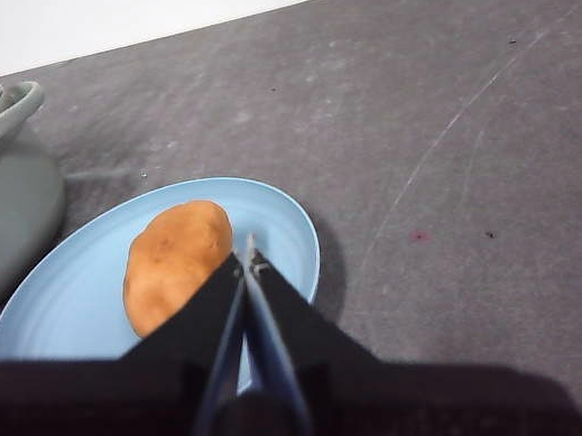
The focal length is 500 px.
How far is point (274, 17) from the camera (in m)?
0.74
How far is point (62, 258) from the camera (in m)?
0.35
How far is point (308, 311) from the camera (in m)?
0.10
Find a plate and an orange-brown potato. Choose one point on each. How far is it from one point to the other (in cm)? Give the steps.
Plate: pixel (64, 313), depth ≈ 32.1 cm
Orange-brown potato: pixel (186, 240), depth ≈ 27.1 cm
Gap across the image ≈ 9.9 cm
Depth gap = 32.1 − 27.1 = 5.0 cm
Total distance = √(gap across the image² + depth gap²) = √(9.9² + 5.0²) = 11.1 cm
